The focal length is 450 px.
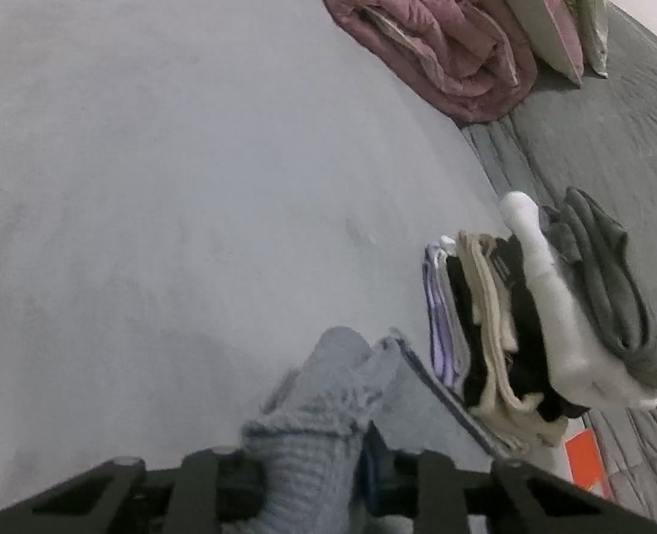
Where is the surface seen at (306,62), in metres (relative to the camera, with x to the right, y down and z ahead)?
(-0.023, -0.234, 0.473)

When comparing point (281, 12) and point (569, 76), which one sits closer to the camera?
point (281, 12)

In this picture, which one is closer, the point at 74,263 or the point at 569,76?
the point at 74,263

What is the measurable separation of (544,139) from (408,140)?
0.49m

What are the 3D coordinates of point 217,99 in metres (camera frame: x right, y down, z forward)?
(-0.076, -0.118, 0.291)

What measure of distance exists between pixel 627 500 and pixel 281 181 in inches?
29.46

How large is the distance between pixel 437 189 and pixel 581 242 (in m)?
0.30

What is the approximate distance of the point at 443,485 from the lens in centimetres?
8.4

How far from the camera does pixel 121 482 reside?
78 millimetres

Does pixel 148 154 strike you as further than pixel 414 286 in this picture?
No

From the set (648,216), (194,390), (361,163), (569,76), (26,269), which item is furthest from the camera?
(569,76)

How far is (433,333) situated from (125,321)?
0.27 meters

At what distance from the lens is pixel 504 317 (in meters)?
0.33

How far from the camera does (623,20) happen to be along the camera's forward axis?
90.9 centimetres

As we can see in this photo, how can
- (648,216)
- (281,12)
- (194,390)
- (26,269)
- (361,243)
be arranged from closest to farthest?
1. (26,269)
2. (194,390)
3. (361,243)
4. (281,12)
5. (648,216)

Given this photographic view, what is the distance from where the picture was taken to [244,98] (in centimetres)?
31.9

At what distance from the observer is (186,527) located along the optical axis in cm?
6.5

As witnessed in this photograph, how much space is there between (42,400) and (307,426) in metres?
0.09

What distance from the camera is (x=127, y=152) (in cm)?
20.3

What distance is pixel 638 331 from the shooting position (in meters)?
0.24

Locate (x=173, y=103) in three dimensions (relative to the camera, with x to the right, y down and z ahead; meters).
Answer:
(-0.093, -0.102, 0.251)

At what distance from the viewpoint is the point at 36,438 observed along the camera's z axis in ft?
0.36

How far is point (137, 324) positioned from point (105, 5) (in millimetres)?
239
